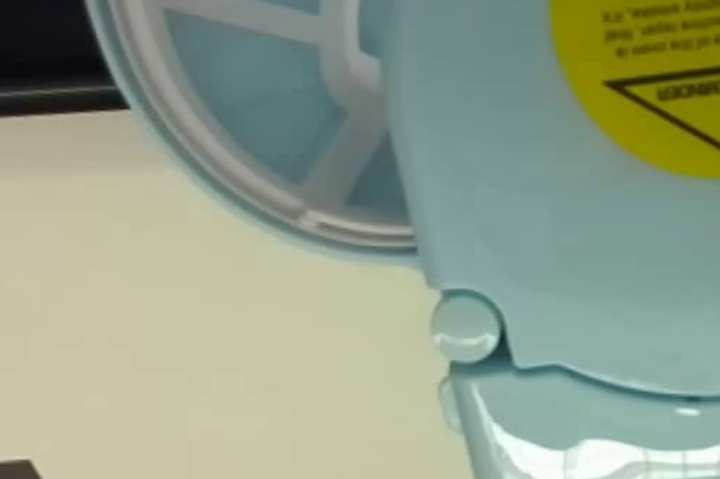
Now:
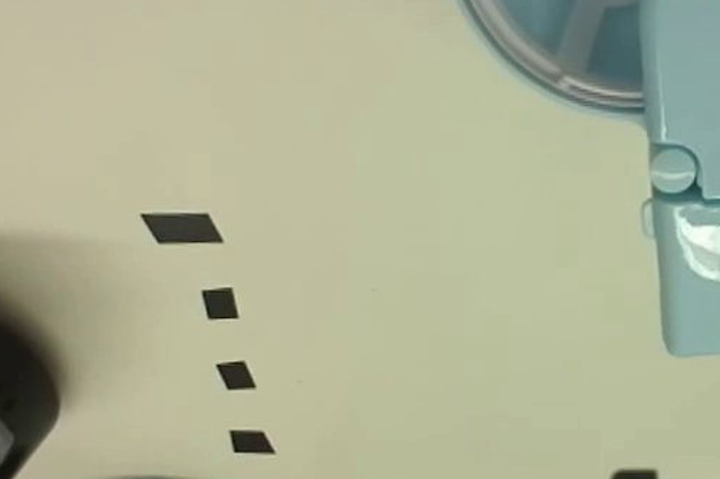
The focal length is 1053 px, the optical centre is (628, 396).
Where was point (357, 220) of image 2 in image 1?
[209, 456]
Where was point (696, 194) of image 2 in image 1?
[504, 362]
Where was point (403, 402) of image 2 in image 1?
out of view
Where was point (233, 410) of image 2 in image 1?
out of view
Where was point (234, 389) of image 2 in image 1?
out of view
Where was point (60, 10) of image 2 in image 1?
out of view
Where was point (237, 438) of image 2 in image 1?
out of view
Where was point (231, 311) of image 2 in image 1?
out of view
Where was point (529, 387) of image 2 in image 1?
out of view
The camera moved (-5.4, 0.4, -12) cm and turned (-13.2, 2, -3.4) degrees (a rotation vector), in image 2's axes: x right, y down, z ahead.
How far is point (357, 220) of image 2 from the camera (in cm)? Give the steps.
Match in image 1: (209, 456)
Lens distortion: small
Without the rotation = (209, 456) rotated by (13.2, -2, 3.4) degrees = (163, 184)
Shift in x = 163 - 357 = -194 px
Pixels from centre = 163 - 628 = -465 px
Depth = (focal length · move right - pixels from centre · move ahead) / shift = (1053 · (-5.4) - (-465) · (-12)) / (-194) = (-5686.2 - 5580) / (-194) = -11266.2 / (-194) = 58.1 cm
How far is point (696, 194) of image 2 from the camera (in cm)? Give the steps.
Match in image 1: (504, 362)
Lens distortion: small
Without the rotation = (504, 362) rotated by (13.2, -2, 3.4) degrees = (471, 103)
Shift in x = 471 - 696 = -225 px
Pixels from centre = 471 - 628 = -157 px
Depth = (focal length · move right - pixels from centre · move ahead) / shift = (1053 · (-5.4) - (-157) · (-12)) / (-225) = (-5686.2 - 1884) / (-225) = -7570.2 / (-225) = 33.6 cm
